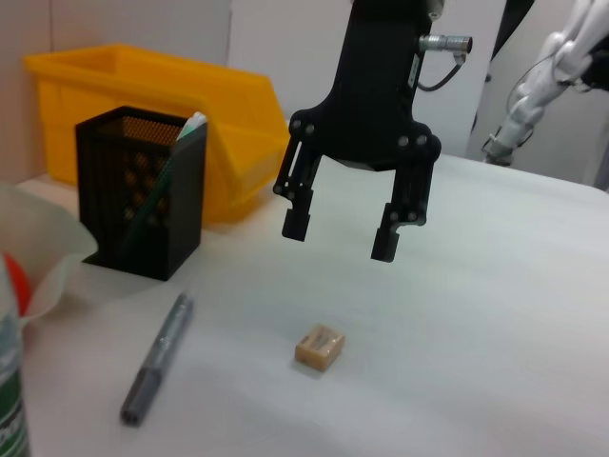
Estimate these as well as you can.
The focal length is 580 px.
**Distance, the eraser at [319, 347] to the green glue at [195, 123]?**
19.4 cm

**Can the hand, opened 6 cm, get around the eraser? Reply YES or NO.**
YES

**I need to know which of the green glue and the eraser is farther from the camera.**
the green glue

